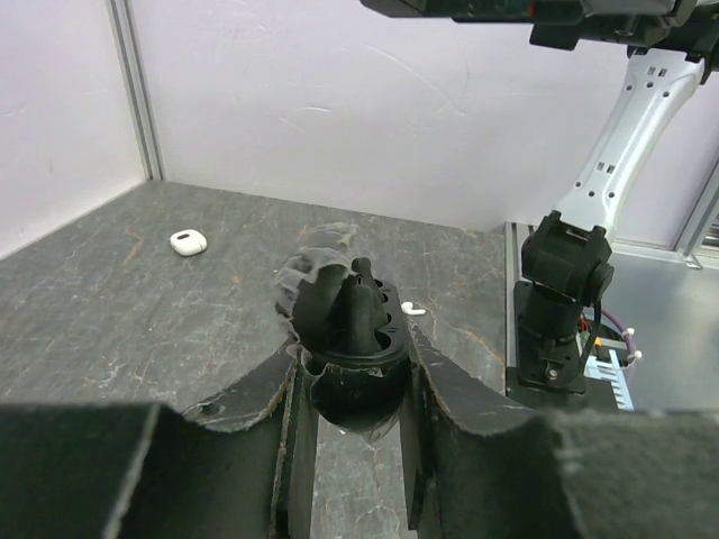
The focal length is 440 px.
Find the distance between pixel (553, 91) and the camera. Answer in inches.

26.6 inches

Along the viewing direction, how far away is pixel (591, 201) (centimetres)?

44.4 centimetres

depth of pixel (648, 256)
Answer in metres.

0.732 metres

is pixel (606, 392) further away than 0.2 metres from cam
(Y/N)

Y

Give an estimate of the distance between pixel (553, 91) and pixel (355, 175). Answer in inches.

14.0 inches

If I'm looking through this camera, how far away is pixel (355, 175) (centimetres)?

82.2 centimetres

